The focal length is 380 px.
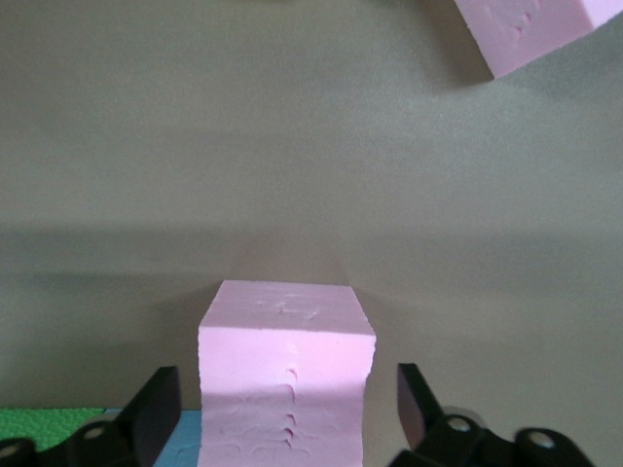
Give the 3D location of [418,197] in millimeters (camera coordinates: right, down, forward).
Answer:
(51, -18, 185)

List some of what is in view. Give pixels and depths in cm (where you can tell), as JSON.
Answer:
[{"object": "light blue block", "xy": [174, 444]}, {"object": "green block", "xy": [49, 413], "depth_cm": 19.0}, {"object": "pink block", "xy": [288, 374], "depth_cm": 12.8}]

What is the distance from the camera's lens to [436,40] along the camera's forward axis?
0.572ft

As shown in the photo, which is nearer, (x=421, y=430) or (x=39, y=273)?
(x=421, y=430)

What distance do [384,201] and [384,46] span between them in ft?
0.24

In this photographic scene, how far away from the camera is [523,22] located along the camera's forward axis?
0.14m

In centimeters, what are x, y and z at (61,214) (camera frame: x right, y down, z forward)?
(-11.9, -1.0, 17.6)

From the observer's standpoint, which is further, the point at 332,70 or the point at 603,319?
the point at 603,319

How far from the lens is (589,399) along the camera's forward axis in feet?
0.69

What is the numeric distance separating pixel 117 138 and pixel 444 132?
0.15 metres

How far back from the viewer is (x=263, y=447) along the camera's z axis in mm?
131

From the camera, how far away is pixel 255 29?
0.17 m

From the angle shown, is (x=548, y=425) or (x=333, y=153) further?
(x=548, y=425)

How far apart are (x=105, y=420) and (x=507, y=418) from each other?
0.20 m

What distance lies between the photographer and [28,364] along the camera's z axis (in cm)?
18.6

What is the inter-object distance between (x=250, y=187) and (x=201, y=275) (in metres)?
0.05

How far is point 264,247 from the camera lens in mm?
183

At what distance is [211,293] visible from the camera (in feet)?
0.61
